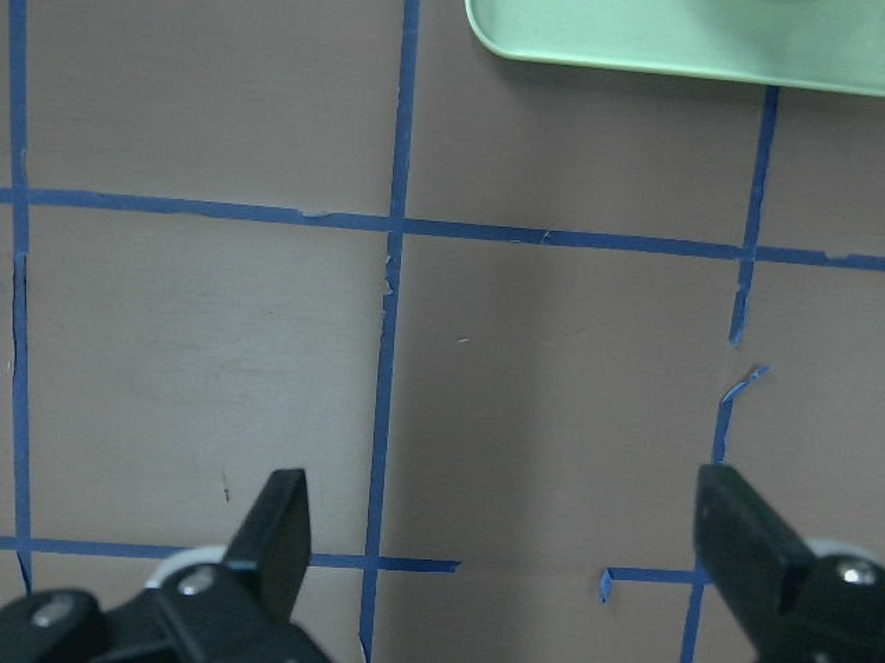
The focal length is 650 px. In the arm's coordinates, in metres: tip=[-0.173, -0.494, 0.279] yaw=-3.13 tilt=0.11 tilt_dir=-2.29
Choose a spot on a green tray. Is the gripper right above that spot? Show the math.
Green tray: pixel (819, 44)
Going straight down, the gripper lands at: (449, 336)
Gap right in the image: about 0.244 m
Gap up in the image: about 0.188 m
Image right, in the arm's axes = (cos(yaw), sin(yaw)) = (cos(-3.13), sin(-3.13)) = (-1.000, -0.012)
Image up, in the arm's axes = (-sin(yaw), cos(yaw)) = (0.012, -1.000)
Move = gap right * image right + gap up * image up = 0.244 * (-1.000, -0.012) + 0.188 * (0.012, -1.000) = (-0.242, -0.191) m
New position = tip + move = (-0.173, -0.494) + (-0.242, -0.191) = (-0.415, -0.685) m
Length of the move = sqrt((-0.242)^2 + (-0.191)^2) = 0.308 m
Lined up (within 0.02 m)? 0.308 >= 0.02, so no
